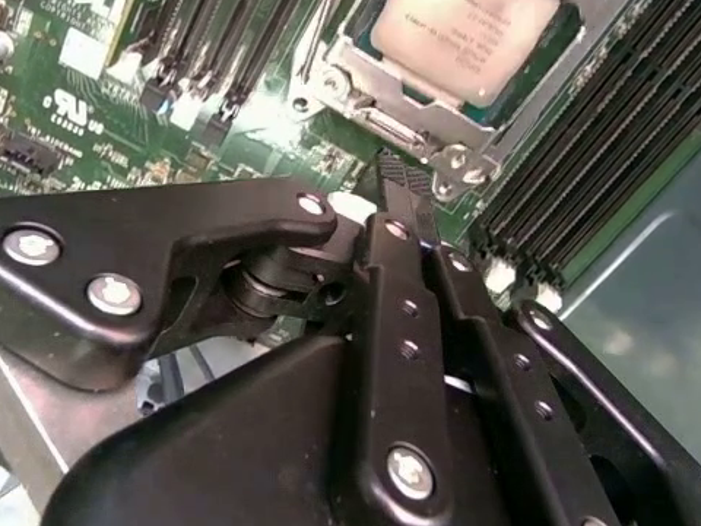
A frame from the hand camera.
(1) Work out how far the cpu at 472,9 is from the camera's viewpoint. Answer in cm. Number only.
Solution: 16
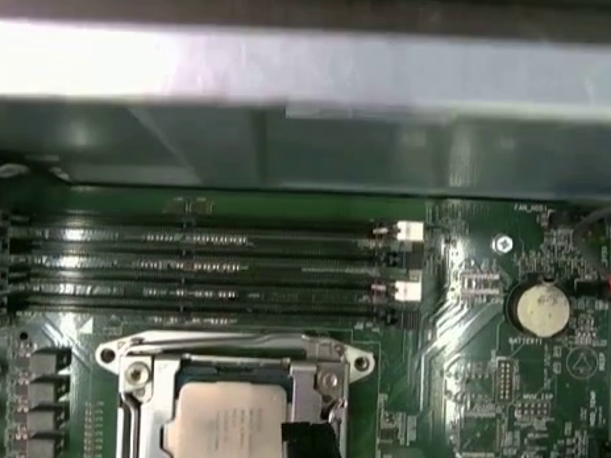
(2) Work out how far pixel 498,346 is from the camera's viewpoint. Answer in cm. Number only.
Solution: 20
